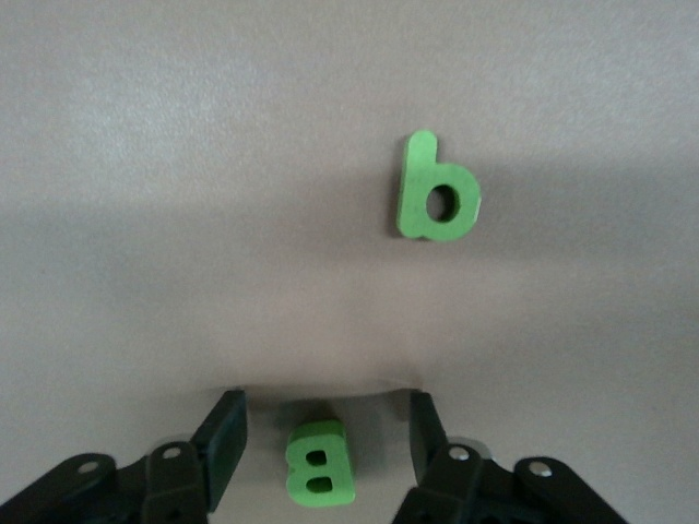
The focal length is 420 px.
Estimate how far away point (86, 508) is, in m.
0.098
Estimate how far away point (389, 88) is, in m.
0.129
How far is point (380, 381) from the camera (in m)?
0.153
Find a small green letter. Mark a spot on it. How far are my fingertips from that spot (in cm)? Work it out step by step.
Where the fingertips would meet: pixel (326, 426), depth ~ 16.4 cm
Small green letter: pixel (426, 175), depth ~ 12.7 cm
Forward = object depth - fingertip depth = 12.7 - 16.4 = -3.7 cm
Right of the fingertips ~ 3.2 cm
Down from the fingertips ~ -9.0 cm
Total distance = sqrt(forward**2 + right**2 + down**2) = sqrt((-3.7)**2 + 3.2**2 + (-9.0)**2) = 10.2 cm
